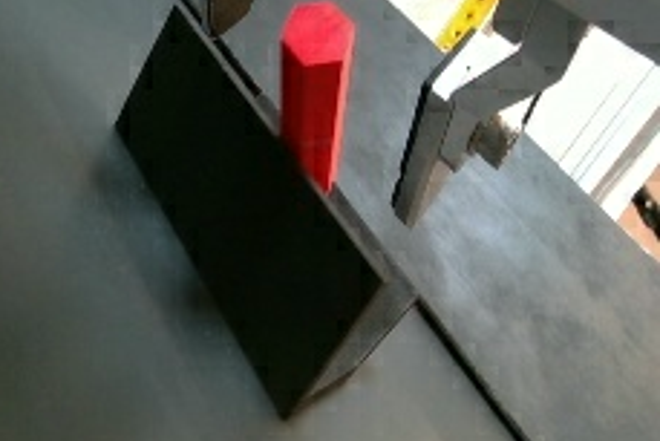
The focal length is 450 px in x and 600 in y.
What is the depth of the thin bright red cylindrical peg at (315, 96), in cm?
14.0
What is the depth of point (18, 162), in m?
0.136
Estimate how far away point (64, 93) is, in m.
0.183
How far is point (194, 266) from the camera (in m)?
0.168
